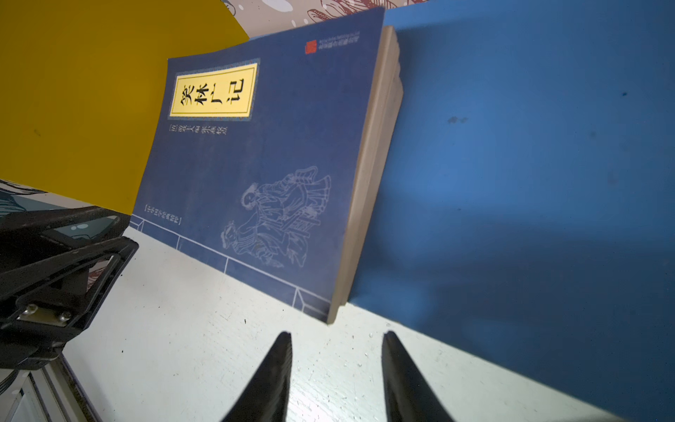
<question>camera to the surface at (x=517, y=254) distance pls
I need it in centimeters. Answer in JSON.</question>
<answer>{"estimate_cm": 10.3}</answer>
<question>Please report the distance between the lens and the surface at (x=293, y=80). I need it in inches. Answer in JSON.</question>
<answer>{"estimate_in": 4.9}</answer>
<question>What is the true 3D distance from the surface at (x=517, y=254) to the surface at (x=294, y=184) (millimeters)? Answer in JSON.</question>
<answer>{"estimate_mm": 105}</answer>
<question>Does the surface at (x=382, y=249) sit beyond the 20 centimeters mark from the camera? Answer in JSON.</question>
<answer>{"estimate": false}</answer>
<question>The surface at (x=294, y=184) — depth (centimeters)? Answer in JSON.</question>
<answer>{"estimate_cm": 11.7}</answer>
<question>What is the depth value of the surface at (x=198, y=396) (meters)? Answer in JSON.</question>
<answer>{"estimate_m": 0.309}</answer>
